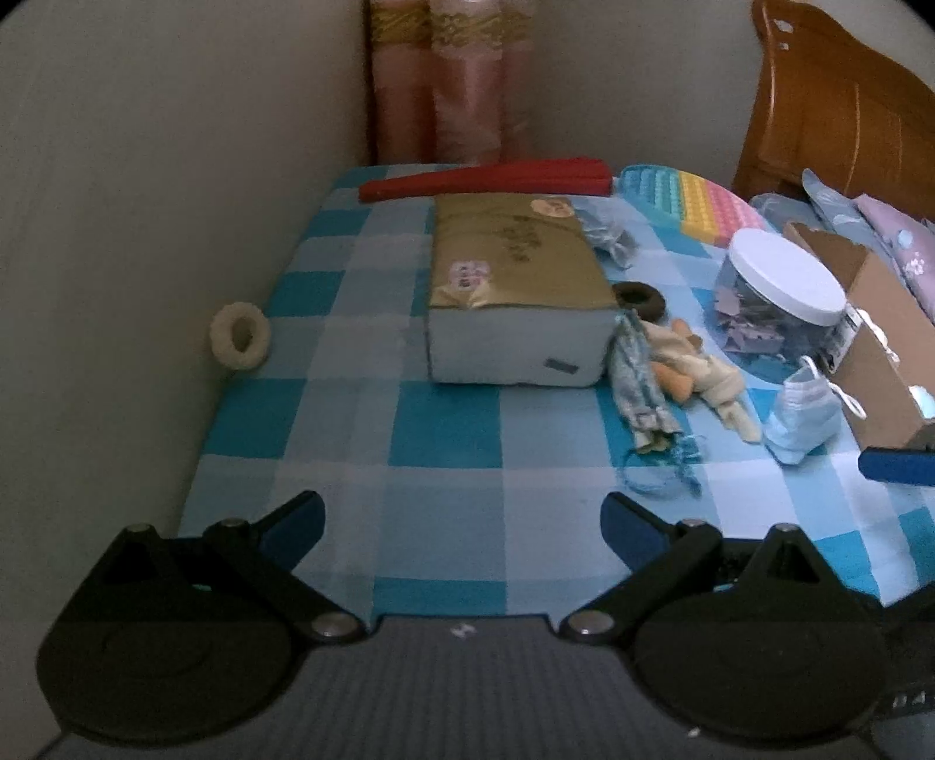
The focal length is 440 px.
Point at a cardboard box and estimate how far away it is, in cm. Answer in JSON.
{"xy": [520, 296], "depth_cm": 20.1}
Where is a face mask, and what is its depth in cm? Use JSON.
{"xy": [803, 420], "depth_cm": 18.4}
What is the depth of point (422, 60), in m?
0.472
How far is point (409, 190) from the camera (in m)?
0.406
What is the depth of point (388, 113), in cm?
53.4
